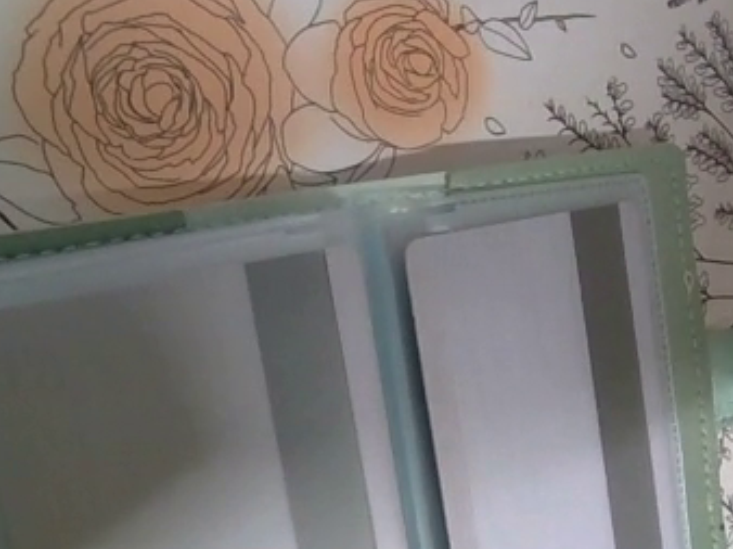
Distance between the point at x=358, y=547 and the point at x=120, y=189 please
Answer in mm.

Looks like 65 mm.

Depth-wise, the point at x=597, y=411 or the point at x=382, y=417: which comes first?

The point at x=382, y=417, it seems.

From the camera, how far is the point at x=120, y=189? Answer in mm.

123 mm.

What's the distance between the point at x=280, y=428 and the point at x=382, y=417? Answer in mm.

I get 17 mm.

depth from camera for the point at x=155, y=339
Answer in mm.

Looks like 116 mm.

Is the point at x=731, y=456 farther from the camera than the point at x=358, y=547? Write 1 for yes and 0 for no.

1

